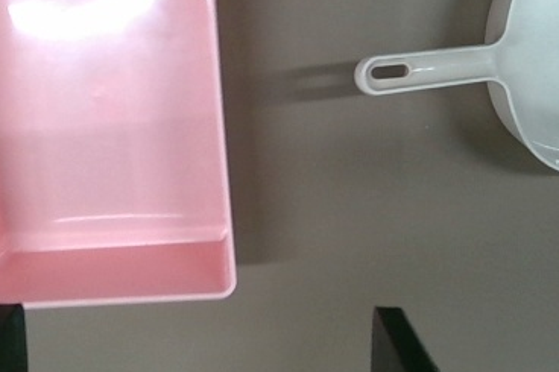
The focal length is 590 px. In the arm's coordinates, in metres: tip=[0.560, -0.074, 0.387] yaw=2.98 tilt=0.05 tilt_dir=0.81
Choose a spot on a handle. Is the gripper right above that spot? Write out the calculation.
Handle: pixel (441, 67)
Spot straight below the gripper: (237, 130)
Offset right in the image ≈ 0.167 m
Offset up in the image ≈ 0.059 m
Image right, in the arm's axes = (cos(yaw), sin(yaw)) = (cos(2.98), sin(2.98)) = (-0.987, 0.161)
Image up, in the arm's axes = (-sin(yaw), cos(yaw)) = (-0.161, -0.987)
Move = offset right * image right + offset up * image up = 0.167 * (-0.987, 0.161) + 0.059 * (-0.161, -0.987) = (-0.174, -0.031) m
Target = tip + move = (0.560, -0.074) + (-0.174, -0.031) = (0.386, -0.105) m
Length of the move = sqrt((-0.174)^2 + (-0.031)^2) = 0.177 m
Lined up (within 0.02 m)? 0.177 >= 0.02, so no
